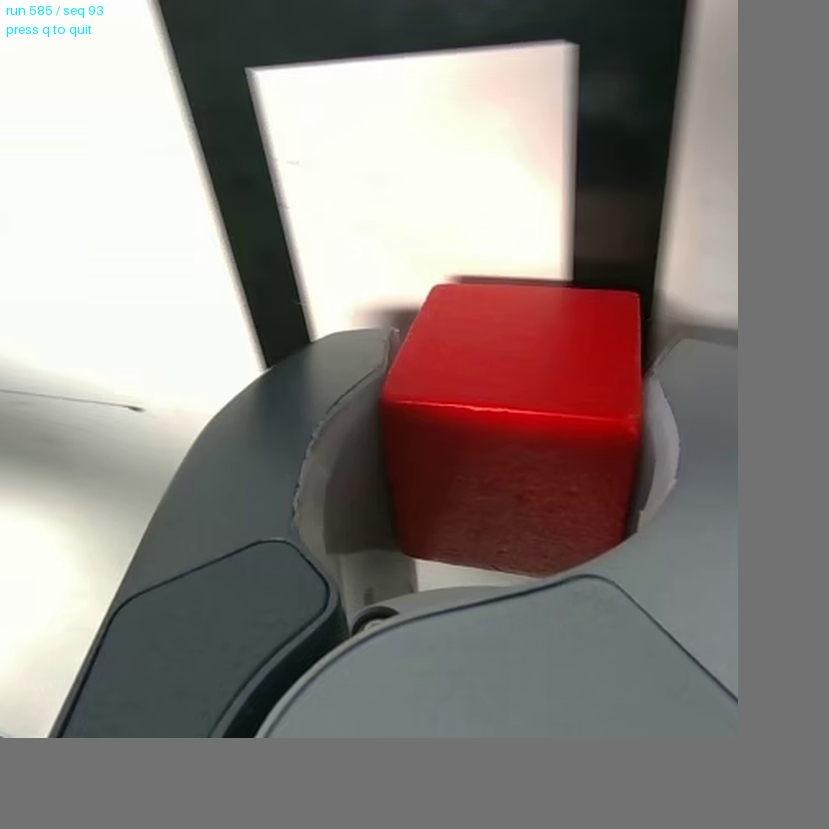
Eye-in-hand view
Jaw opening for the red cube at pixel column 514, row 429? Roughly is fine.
About 39 millimetres.

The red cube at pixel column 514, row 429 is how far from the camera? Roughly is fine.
Depth: 98 millimetres.

